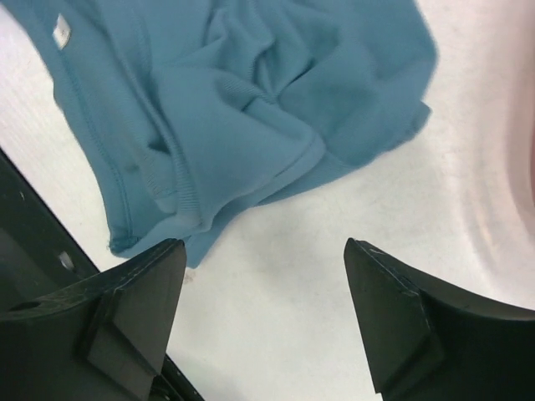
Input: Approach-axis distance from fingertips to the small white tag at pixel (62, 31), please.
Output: roughly 12.0cm
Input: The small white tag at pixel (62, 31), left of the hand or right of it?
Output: left
